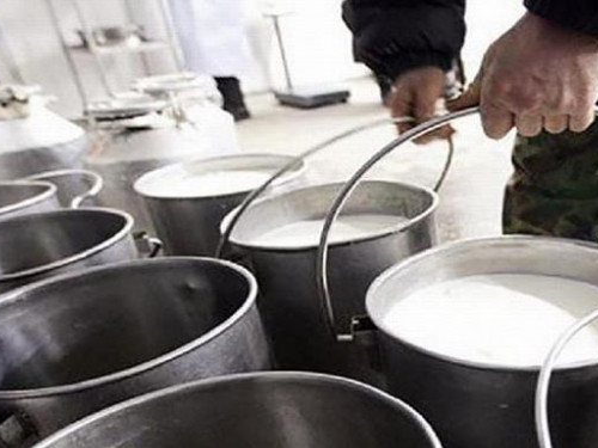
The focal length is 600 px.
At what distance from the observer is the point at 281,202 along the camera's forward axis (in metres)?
0.89

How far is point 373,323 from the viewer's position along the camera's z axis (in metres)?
0.52

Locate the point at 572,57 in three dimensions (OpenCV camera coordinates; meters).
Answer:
(0.23, -0.14, 0.49)

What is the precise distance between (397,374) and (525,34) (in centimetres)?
31

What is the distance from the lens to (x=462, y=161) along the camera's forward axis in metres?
2.05

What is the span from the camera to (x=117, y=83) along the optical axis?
11.1ft

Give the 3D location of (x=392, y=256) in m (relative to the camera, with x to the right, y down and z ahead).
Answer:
(0.10, 0.04, 0.66)

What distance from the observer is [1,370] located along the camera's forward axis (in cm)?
63

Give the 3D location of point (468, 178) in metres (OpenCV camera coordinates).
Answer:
(0.54, -0.14, 1.89)

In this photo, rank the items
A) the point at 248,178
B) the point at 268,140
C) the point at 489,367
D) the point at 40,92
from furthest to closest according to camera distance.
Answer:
the point at 268,140 → the point at 40,92 → the point at 248,178 → the point at 489,367

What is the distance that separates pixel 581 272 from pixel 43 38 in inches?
127

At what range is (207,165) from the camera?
1126 millimetres

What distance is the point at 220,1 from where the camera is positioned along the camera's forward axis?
2812 mm

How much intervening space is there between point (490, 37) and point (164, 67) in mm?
1874

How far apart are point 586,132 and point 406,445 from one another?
2.26 ft

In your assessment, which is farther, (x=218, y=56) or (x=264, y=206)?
(x=218, y=56)

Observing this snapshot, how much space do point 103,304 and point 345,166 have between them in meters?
1.59

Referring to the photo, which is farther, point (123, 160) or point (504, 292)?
point (123, 160)

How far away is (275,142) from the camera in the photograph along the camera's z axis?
9.03 feet

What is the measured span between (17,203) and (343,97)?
102 inches

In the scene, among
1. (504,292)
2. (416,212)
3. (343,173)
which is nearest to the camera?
(504,292)

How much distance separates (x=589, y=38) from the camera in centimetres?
49

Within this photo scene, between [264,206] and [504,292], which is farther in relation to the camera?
[264,206]
